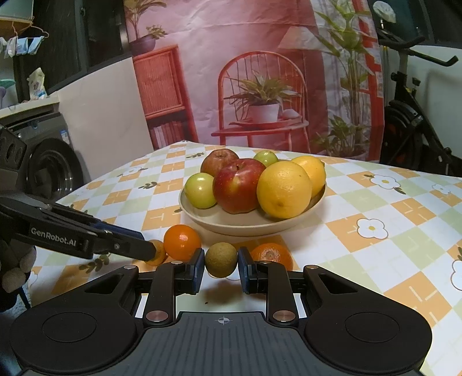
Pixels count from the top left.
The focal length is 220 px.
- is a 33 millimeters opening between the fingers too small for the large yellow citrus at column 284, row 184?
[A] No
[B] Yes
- B
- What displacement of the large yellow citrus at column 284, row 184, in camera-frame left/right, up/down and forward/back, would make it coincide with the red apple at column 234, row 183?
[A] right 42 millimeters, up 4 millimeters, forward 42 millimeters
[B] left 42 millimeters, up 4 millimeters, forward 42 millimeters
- B
